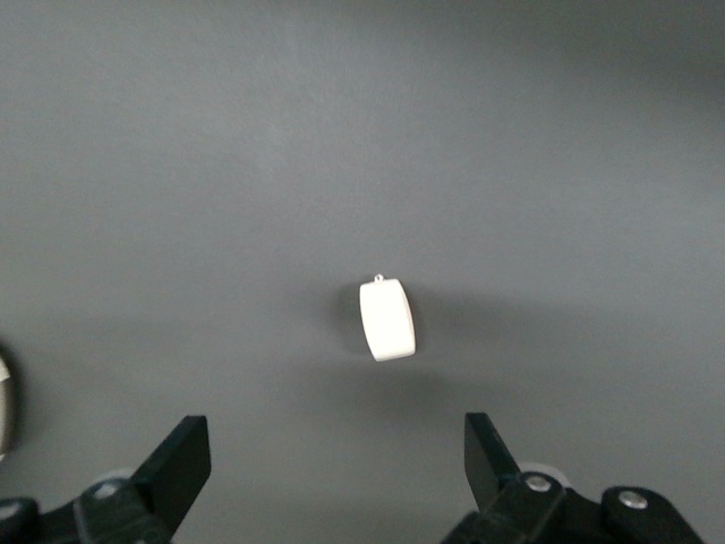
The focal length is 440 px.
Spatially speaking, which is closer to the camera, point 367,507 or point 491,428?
point 491,428

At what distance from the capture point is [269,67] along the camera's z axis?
0.331 m

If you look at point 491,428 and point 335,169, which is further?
point 335,169

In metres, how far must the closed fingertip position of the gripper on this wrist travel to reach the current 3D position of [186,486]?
0.054

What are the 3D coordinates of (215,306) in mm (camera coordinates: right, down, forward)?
(-124, 24, 362)

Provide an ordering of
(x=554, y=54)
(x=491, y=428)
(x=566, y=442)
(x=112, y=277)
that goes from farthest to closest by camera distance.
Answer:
(x=566, y=442) > (x=112, y=277) > (x=554, y=54) > (x=491, y=428)

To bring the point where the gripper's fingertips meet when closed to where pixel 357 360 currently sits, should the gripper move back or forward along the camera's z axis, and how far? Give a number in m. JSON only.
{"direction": "forward", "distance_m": 0.207}

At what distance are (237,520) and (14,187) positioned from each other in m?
0.338

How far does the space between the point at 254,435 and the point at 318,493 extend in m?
0.079

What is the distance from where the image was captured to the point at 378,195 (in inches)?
13.71

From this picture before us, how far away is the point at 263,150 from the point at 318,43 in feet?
0.294

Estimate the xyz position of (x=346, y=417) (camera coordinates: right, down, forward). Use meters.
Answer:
(-0.017, 0.122, 0.380)

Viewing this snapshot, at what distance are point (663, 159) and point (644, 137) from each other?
24mm

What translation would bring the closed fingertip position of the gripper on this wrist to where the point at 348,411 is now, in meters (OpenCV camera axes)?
(-0.005, 0.055, 0.215)

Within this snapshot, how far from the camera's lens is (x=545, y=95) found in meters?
0.337

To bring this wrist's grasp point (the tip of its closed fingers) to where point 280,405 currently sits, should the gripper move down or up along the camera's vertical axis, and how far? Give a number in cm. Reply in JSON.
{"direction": "down", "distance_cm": 4.8}

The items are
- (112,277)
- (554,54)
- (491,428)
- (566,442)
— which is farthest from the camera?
(566,442)

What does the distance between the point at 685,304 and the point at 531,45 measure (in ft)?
0.814

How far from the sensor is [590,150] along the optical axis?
345 mm

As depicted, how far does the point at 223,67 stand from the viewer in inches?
13.01

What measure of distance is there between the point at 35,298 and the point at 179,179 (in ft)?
0.517

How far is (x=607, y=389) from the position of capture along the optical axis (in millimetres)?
379

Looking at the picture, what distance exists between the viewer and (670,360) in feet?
1.233

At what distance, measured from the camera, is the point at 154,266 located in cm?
35.5

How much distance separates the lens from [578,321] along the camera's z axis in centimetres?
36.8

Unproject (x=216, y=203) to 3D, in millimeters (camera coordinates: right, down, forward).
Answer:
(-118, -58, 348)

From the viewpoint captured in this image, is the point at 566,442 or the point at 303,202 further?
the point at 566,442
